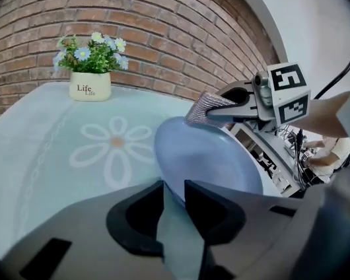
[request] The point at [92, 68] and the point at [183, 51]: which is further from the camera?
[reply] The point at [183, 51]
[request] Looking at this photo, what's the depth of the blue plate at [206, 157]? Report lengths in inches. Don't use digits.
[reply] Eight inches
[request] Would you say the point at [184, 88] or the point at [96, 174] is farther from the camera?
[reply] The point at [184, 88]
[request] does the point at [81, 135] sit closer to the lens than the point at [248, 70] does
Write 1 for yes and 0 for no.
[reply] 1
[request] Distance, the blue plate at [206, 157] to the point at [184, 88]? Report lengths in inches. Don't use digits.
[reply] Sixteen inches
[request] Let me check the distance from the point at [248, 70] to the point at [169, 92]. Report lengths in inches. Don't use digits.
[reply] Twenty-four inches
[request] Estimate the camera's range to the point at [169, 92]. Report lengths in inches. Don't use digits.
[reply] Eighteen inches
